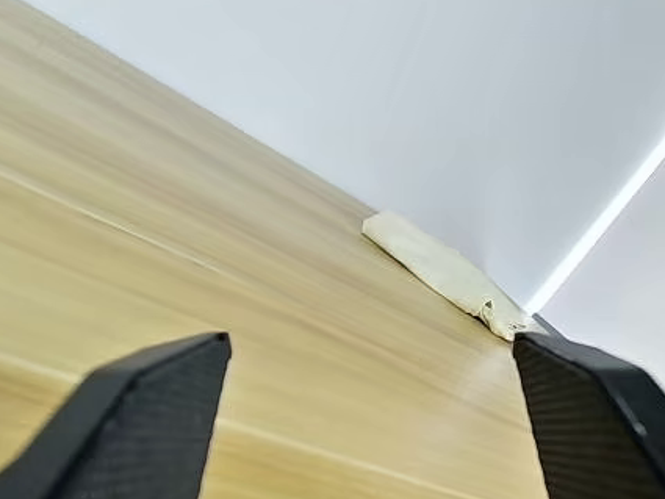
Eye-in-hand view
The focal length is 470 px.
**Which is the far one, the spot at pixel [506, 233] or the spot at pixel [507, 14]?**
The spot at pixel [506, 233]

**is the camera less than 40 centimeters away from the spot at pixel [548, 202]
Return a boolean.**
False

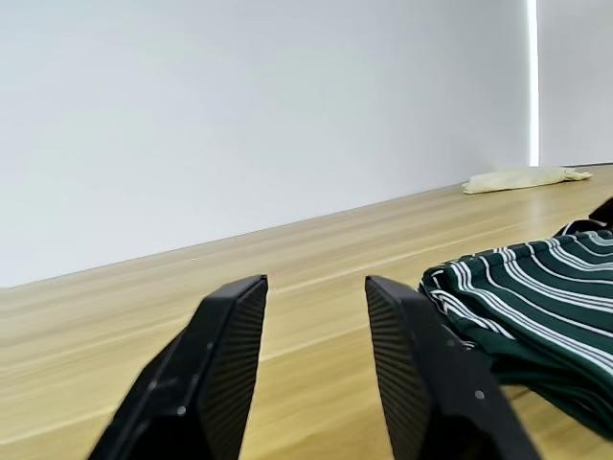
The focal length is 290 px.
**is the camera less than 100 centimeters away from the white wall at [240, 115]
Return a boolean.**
True

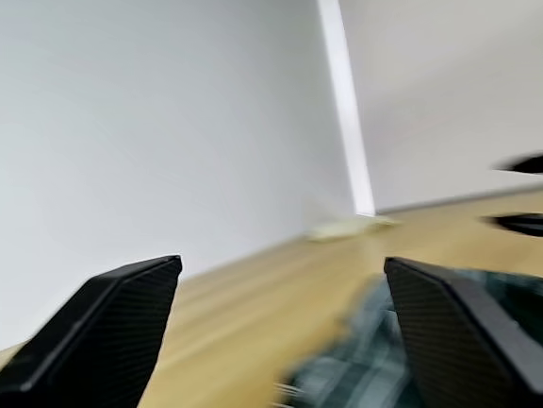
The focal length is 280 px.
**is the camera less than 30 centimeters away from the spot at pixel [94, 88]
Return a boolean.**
False

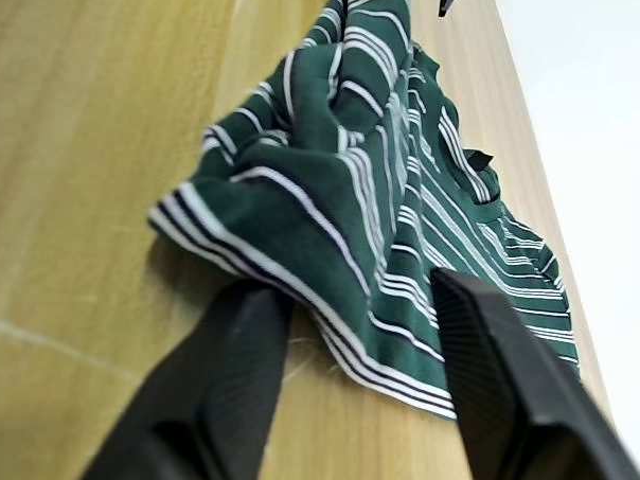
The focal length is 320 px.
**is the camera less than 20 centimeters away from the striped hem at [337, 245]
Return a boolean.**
True

